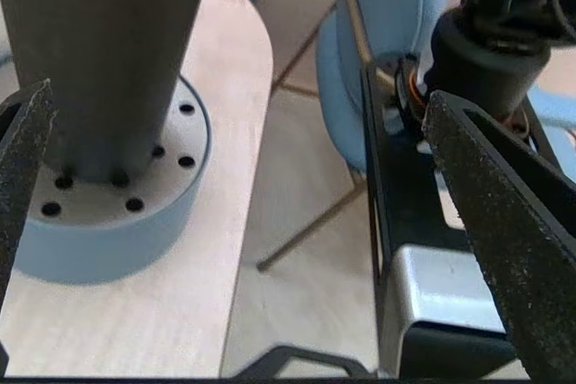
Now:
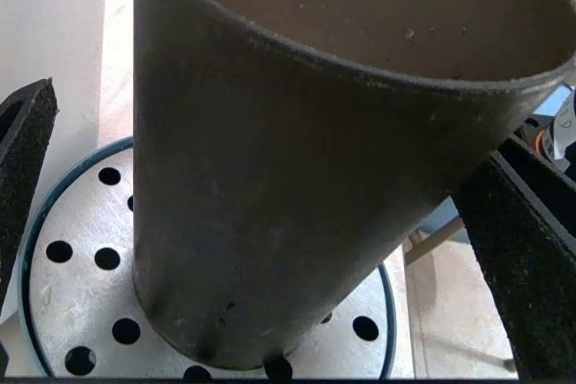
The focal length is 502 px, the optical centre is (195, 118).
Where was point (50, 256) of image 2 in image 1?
out of view
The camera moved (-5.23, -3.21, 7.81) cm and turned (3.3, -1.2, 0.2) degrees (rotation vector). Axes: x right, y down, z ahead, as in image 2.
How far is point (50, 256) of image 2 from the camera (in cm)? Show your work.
In image 1: out of view, so can't triangulate
Depth ~ 15.8 cm
